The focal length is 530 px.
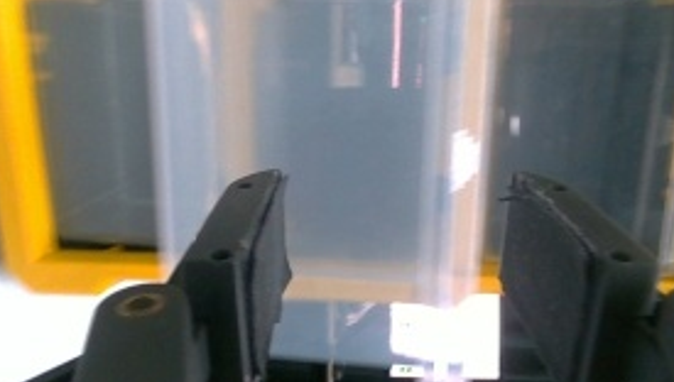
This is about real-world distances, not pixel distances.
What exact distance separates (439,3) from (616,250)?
14.7 centimetres

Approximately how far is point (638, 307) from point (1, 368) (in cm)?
27.3

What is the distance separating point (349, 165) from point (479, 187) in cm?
5.4

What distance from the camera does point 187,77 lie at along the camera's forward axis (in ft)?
0.707

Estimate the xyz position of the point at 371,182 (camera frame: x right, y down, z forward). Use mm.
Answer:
(14, -3, 219)

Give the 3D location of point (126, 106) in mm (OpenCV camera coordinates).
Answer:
(-89, -36, 228)

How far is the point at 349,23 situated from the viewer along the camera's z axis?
8.09 inches

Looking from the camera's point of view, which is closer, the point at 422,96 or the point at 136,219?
the point at 422,96

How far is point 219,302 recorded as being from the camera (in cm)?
7.5

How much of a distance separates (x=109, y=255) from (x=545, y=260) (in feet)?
0.666

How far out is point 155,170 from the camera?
232 millimetres

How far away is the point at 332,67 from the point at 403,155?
4.5 cm

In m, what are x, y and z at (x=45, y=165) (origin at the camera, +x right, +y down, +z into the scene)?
(-0.128, -0.011, 0.237)

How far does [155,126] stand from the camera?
22.7 cm

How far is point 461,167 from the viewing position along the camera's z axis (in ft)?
0.695

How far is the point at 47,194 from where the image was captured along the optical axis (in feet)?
0.785

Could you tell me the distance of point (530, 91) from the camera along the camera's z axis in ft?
0.688

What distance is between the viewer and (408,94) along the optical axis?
209mm

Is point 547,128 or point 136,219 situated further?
point 136,219

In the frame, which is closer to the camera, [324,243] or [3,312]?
[324,243]

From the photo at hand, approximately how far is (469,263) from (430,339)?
0.121ft
